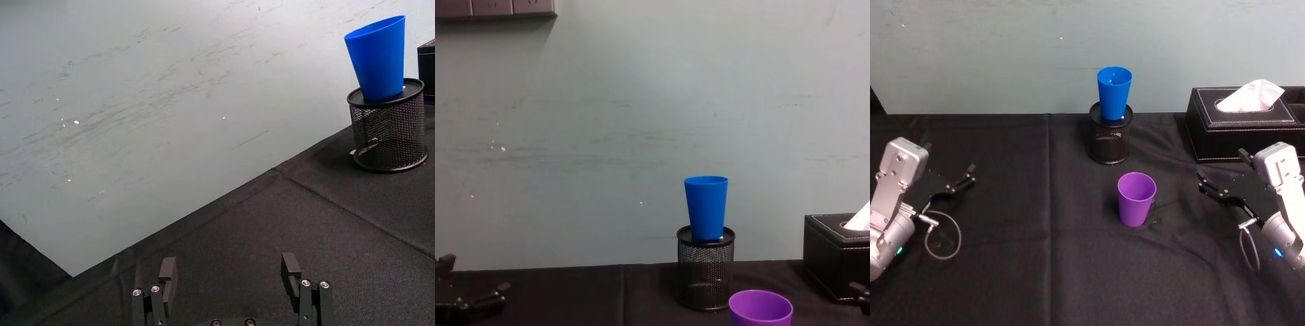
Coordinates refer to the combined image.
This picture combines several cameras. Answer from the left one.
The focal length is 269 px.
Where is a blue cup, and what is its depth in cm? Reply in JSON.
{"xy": [378, 55], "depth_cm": 29.9}
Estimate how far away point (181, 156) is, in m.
0.701
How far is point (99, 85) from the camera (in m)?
0.592
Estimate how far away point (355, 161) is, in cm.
39.0
